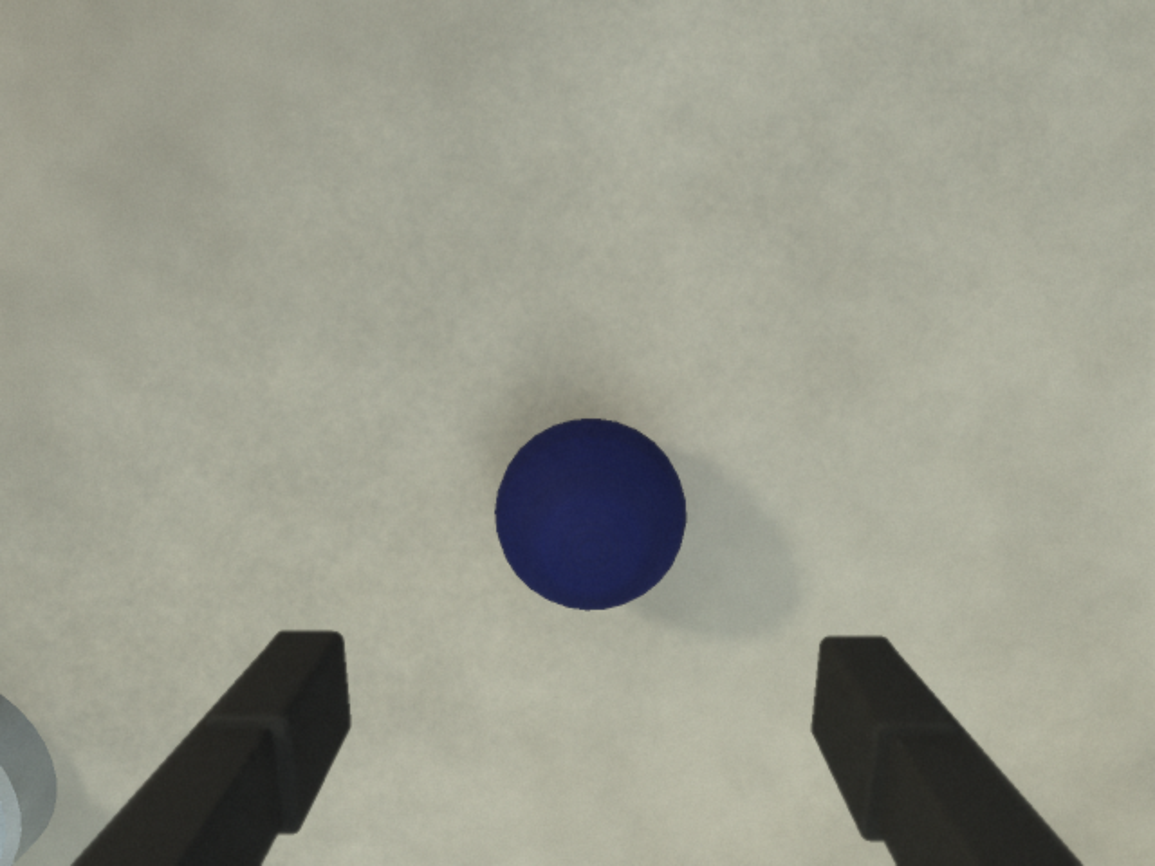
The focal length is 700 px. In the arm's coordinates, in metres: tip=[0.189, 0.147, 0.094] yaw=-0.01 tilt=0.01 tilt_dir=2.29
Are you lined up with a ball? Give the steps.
Ball: pixel (591, 515)
Where the gripper would land: (584, 524)
Gap right in the picture ≈ 0.002 m
Gap up in the picture ≈ 0.003 m
Picture right, in the arm's axes = (cos(yaw), sin(yaw)) = (cos(-0.01), sin(-0.01)) = (1.000, -0.010)
Picture up, in the arm's axes = (-sin(yaw), cos(yaw)) = (0.010, 1.000)
Move = gap right × picture right + gap up × picture up = 0.002 × (1.000, -0.010) + 0.003 × (0.010, 1.000) = (0.002, 0.003) m
New position = tip + move = (0.189, 0.147) + (0.002, 0.003) = (0.191, 0.150) m
Distance to move = √(0.002² + 0.003²) = 0.004 m
Lined up (within 0.02 m)? 0.004 < 0.02, so yes
